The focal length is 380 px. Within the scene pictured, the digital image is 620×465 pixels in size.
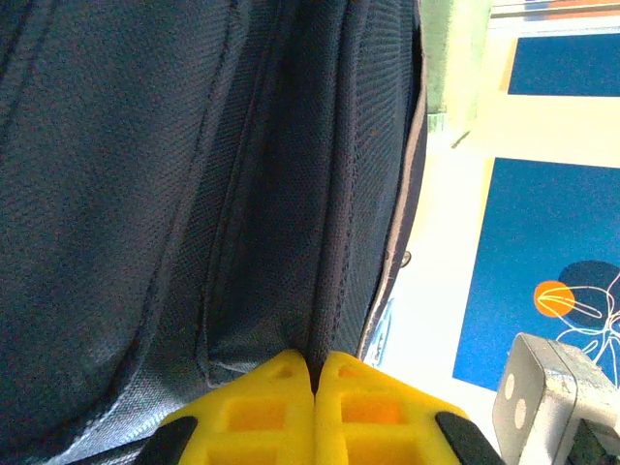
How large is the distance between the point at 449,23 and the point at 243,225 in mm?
362

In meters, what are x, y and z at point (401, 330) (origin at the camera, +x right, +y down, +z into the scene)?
(0.181, 0.197, 0.756)

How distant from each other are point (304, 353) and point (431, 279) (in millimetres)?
686

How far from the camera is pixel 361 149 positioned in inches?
3.52

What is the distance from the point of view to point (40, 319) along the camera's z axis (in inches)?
2.61

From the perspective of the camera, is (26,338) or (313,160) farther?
(313,160)

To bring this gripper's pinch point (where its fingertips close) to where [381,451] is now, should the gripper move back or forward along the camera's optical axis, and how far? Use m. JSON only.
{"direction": "back", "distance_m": 0.035}

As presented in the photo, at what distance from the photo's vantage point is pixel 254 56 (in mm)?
94

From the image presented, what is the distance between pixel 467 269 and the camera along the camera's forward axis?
0.702 meters

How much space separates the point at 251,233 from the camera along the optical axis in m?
0.100

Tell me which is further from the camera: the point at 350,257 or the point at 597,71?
the point at 597,71

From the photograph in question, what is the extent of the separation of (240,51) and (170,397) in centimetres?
8.9

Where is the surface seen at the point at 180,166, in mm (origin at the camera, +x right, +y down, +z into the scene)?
(-28, -14, 81)

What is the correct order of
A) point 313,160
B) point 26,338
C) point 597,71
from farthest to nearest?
point 597,71
point 313,160
point 26,338

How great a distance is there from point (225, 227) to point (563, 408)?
0.114m

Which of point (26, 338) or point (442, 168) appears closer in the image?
point (26, 338)

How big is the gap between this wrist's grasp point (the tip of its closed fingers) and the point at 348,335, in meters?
0.013

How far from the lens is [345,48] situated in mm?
85

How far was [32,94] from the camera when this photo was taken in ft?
0.198

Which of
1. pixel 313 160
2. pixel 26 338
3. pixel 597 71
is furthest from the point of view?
pixel 597 71

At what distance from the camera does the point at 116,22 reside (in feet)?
0.218

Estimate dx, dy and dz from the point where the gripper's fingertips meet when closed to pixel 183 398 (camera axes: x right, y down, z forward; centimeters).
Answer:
(-3.6, 1.0, 0.8)

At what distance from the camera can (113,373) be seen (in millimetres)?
80

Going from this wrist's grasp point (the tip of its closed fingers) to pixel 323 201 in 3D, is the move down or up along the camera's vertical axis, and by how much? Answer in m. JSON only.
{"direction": "up", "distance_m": 0.042}

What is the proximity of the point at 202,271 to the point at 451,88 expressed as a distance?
38.0 centimetres

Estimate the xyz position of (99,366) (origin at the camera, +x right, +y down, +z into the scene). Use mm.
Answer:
(-43, 27, 76)
